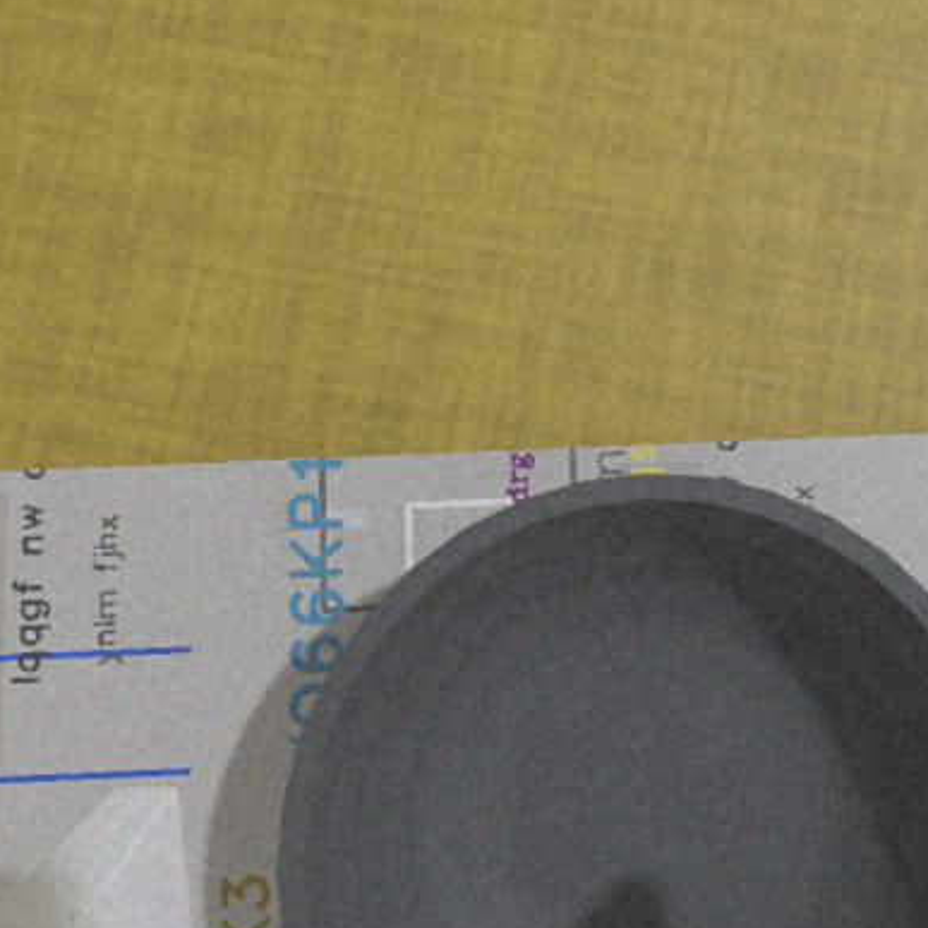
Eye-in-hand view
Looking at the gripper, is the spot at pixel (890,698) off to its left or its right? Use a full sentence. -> To line up with the spot at pixel (890,698), the gripper must shift right.
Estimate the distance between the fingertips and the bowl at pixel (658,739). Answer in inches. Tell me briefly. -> The bowl lies roughly 2.3 inches from the fingertips.
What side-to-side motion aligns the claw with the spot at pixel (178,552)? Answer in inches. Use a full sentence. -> The horizontal offset in the image from the tool tip to the spot at pixel (178,552) is 2.6 inches to the left.
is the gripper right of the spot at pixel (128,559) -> yep
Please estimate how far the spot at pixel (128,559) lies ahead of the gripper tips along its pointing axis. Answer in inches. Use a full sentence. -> The fingertips would draw even with the spot at pixel (128,559) after a forward move of 2.6 inches.
